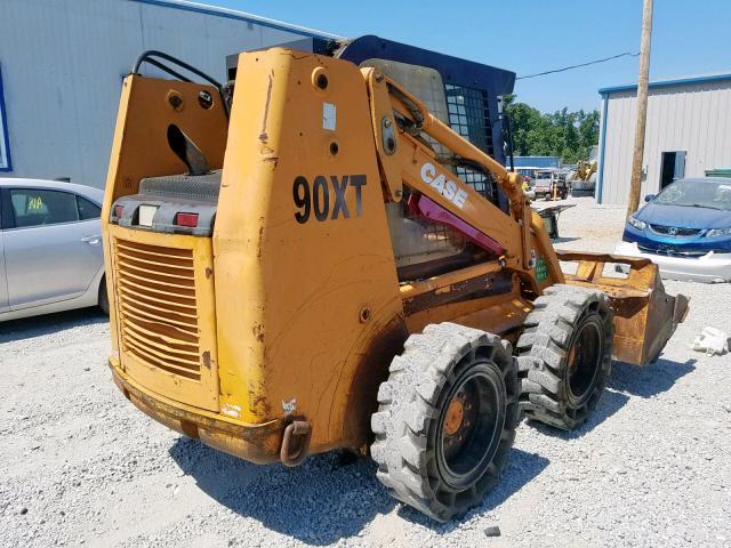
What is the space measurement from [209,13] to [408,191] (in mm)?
12682

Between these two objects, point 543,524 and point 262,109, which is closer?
point 262,109

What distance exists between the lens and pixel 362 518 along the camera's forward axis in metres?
3.12

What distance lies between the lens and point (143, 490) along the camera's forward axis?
3.47 metres

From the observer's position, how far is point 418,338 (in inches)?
120

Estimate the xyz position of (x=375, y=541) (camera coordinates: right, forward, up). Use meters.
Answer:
(0.05, 2.94, -1.28)

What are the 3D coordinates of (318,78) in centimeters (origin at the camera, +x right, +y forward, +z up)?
(-20, 263, 84)

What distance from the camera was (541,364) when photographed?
12.1ft

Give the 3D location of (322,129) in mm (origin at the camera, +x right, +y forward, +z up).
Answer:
(-187, 2684, 630)

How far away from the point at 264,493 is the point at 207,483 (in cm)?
37

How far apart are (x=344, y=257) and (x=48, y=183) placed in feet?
16.7

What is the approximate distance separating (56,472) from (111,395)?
3.76 feet

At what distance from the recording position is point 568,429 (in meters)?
3.96

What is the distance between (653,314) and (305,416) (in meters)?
3.22

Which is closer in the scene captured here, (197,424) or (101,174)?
(197,424)

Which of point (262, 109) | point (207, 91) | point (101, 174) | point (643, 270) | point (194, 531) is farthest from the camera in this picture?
point (101, 174)

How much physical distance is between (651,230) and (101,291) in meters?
7.94

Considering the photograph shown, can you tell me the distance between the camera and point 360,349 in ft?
9.75

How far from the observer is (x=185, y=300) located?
9.20ft

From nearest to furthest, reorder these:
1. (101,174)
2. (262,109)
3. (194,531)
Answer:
(262,109)
(194,531)
(101,174)

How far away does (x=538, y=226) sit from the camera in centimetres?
448

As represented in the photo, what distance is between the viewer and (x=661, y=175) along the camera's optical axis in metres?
22.8

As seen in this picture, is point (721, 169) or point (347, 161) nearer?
point (347, 161)
